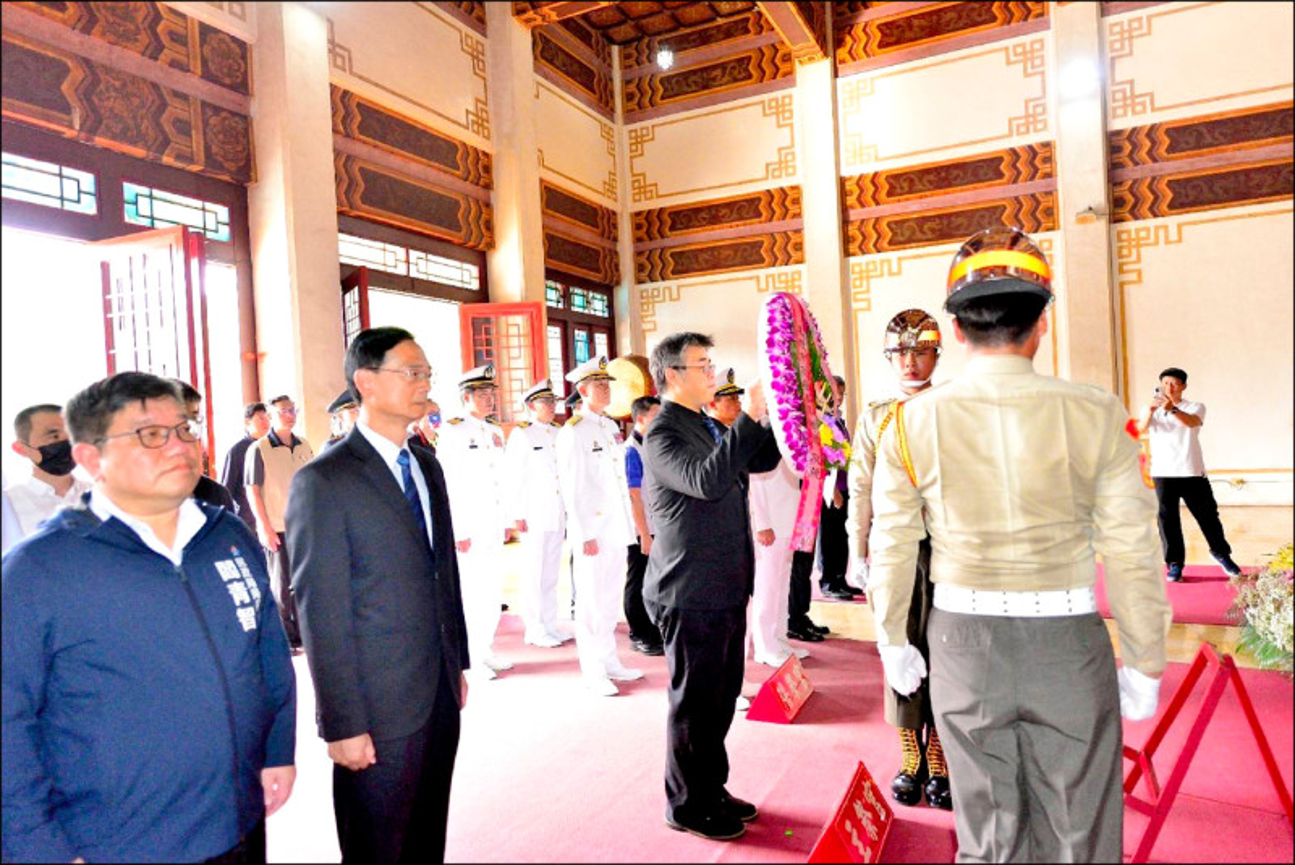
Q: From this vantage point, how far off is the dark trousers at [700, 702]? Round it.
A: ~3.1m
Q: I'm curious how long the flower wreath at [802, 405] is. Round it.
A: ~0.7m
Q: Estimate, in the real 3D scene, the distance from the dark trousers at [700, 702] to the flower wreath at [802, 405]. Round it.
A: ~1.2m
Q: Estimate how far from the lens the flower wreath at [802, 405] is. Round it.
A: ~2.5m
